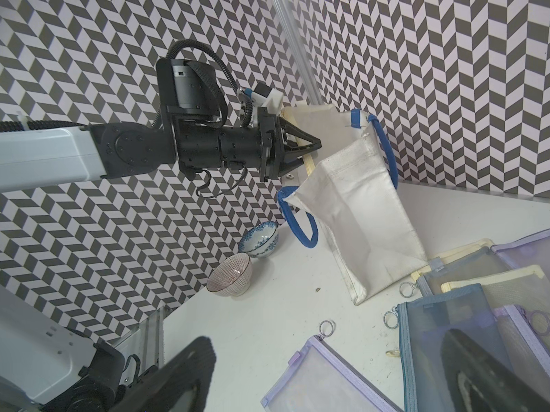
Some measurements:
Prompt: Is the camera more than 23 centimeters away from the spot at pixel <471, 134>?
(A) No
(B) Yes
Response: (B)

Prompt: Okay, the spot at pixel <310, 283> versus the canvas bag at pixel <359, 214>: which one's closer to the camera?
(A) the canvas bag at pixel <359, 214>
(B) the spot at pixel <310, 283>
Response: (A)

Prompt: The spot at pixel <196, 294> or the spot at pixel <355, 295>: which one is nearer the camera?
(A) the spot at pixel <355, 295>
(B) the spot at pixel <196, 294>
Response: (A)

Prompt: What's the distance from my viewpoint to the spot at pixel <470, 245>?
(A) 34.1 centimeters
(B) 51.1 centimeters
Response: (A)

